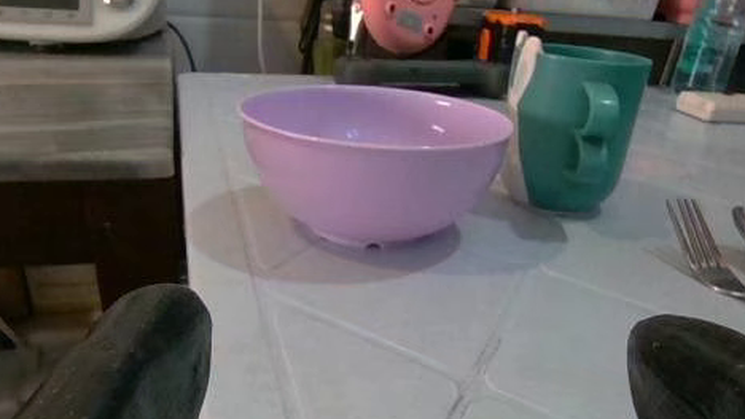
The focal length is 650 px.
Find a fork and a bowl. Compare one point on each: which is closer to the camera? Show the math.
Fork: pixel (694, 236), depth ~ 35.9 cm
Bowl: pixel (373, 164), depth ~ 28.2 cm
Comparison: 28.2 < 35.9
Closer to the camera: bowl
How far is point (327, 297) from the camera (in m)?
0.304
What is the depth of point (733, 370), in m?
0.077
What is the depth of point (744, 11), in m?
0.816
